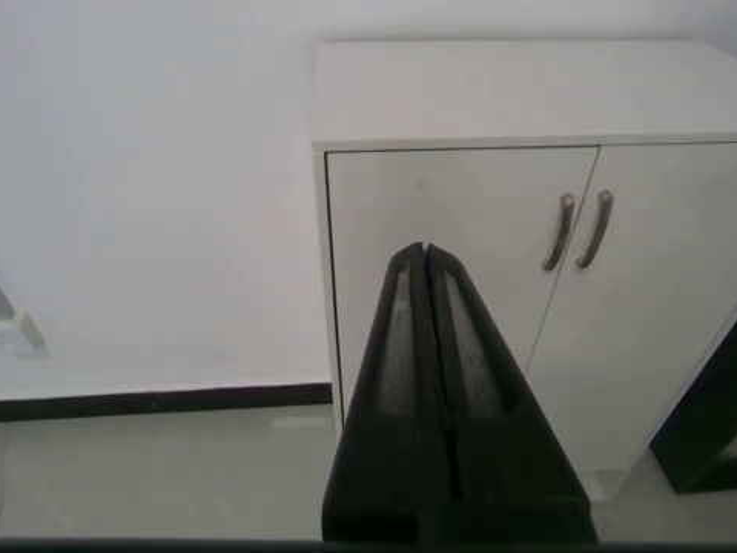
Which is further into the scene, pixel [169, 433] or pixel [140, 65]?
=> pixel [169, 433]
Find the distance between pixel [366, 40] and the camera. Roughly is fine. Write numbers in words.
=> sixty-five centimetres
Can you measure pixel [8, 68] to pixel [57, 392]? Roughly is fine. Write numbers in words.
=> sixty-eight centimetres
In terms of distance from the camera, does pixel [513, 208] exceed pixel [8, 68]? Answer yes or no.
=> no
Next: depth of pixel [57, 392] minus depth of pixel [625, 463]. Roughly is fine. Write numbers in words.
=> nineteen centimetres
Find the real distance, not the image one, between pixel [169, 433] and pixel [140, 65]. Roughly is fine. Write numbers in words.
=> seventy-six centimetres
